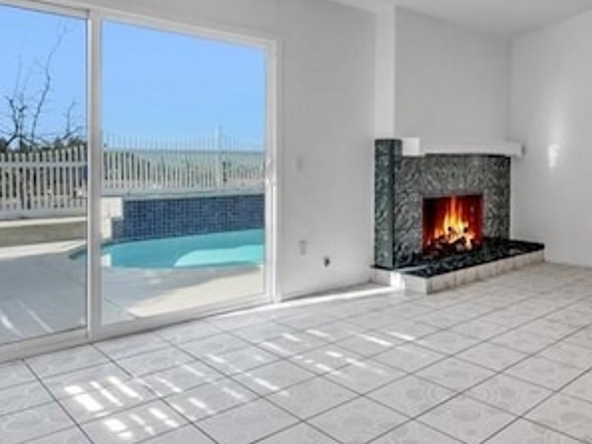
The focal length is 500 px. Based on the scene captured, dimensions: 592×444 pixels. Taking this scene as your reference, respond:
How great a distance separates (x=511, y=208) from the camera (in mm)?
5906

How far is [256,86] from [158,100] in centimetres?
76

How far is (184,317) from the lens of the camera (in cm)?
414

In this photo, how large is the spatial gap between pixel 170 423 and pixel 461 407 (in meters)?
1.35

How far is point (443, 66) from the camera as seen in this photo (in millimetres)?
5066

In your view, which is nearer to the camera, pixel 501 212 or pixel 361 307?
pixel 361 307

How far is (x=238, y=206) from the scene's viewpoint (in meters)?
4.37

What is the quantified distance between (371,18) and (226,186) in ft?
7.11

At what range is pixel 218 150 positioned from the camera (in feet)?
13.8

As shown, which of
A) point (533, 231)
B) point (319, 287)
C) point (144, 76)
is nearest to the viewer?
point (144, 76)

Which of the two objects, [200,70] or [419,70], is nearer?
[200,70]

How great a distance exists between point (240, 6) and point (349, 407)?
10.1 feet

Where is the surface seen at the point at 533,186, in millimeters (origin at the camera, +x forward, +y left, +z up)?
(5607, -2869, 427)

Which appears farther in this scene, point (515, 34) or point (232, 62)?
point (515, 34)

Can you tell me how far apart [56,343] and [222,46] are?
2.35 meters

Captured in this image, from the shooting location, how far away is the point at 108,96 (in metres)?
3.76

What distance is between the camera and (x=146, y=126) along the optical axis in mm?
3926

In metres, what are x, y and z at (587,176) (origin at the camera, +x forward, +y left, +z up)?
(4.99, -3.22, 0.50)

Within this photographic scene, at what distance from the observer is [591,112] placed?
4876mm

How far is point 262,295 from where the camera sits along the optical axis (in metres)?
4.48

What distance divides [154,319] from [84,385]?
35.4 inches

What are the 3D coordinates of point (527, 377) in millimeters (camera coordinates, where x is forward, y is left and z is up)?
(2648, -1280, -863)

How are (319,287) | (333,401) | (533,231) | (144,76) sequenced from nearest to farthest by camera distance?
(333,401) < (144,76) < (319,287) < (533,231)
